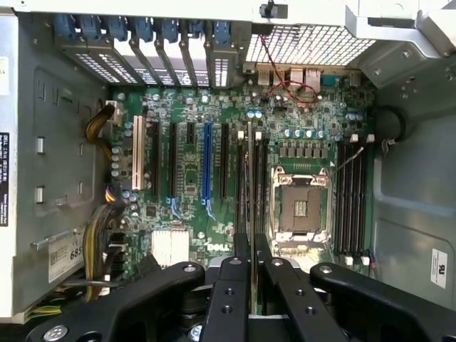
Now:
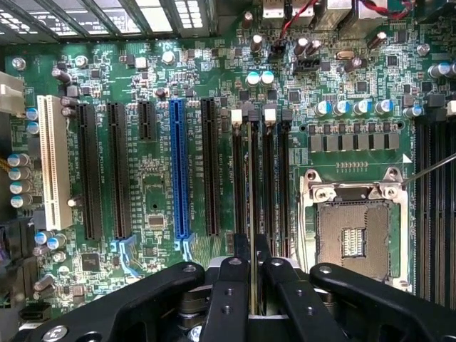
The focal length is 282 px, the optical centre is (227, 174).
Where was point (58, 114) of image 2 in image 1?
[143, 126]
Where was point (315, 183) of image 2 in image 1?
[281, 174]
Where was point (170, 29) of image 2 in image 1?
[208, 84]
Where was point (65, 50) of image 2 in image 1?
[147, 91]
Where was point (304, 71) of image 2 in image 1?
[278, 112]
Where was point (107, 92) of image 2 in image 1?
[169, 115]
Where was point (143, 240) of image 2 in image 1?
[182, 200]
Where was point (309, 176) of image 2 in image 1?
[278, 170]
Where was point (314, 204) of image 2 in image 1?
[280, 185]
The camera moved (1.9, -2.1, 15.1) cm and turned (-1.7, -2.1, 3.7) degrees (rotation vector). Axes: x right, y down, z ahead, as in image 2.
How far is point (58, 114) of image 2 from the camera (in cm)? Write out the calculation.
In image 1: (143, 126)
Lens distortion: small
Corrected for the turn = (143, 126) rotated by (1.7, 2.1, -3.7) degrees = (151, 123)
Parallax in x = 151 - 58 = 93 px
Pixels from centre = 151 - 227 = -76 px
Depth = (focal length * move right - pixels from centre * move ahead) / parallax = (282 * 1.9 - (-76) * 15.1) / 93 = (535.8 - (-1147.6)) / 93 = 1683.4 / 93 = 18.1 cm
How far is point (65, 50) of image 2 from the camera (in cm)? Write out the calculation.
In image 1: (147, 91)
Lens distortion: small
Corrected for the turn = (147, 91) rotated by (1.7, 2.1, -3.7) degrees = (152, 88)
Parallax in x = 152 - 65 = 87 px
Pixels from centre = 152 - 227 = -75 px
Depth = (focal length * move right - pixels from centre * move ahead) / parallax = (282 * 1.9 - (-75) * 15.1) / 87 = (535.8 - (-1132.5)) / 87 = 1668.3 / 87 = 19.2 cm
